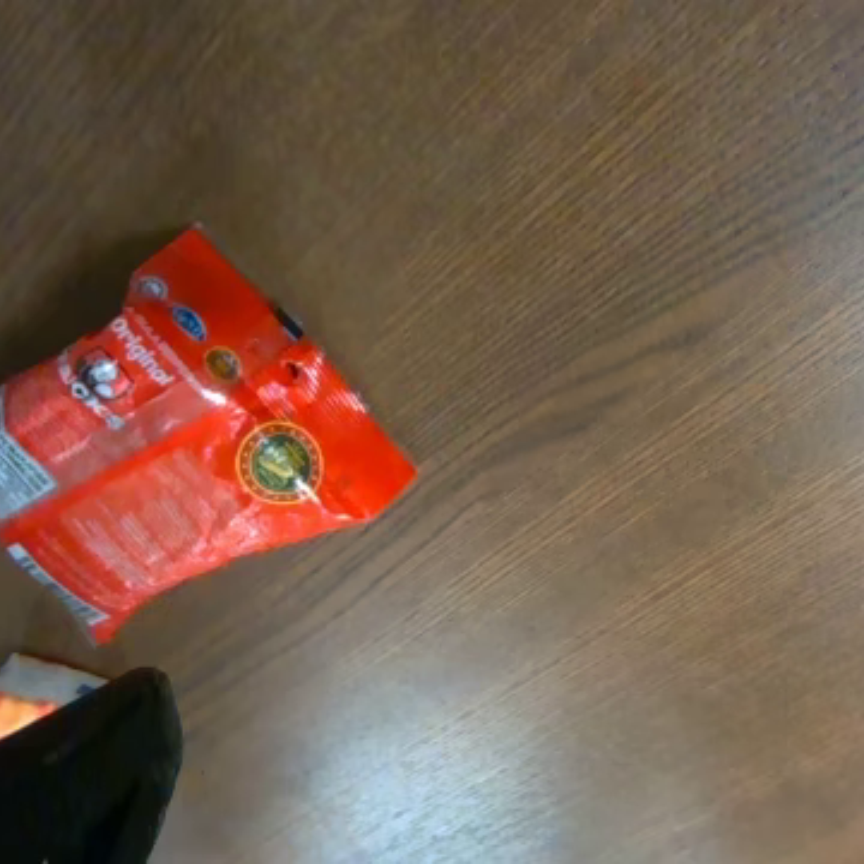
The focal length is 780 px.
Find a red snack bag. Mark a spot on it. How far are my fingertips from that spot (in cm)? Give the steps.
Where the fingertips would meet: pixel (548, 715), depth ~ 9.5 cm
Red snack bag: pixel (162, 457), depth ~ 25.7 cm
Ahead = object depth - fingertip depth = 25.7 - 9.5 = 16.2 cm
Right of the fingertips ~ -12.8 cm
Down from the fingertips ~ -2.6 cm
Total distance = sqrt(ahead**2 + right**2 + down**2) = sqrt(16.2**2 + (-12.8)**2 + (-2.6)**2) = 20.8 cm
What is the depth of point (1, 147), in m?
0.258
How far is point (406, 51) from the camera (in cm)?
23.5
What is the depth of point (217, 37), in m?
0.238
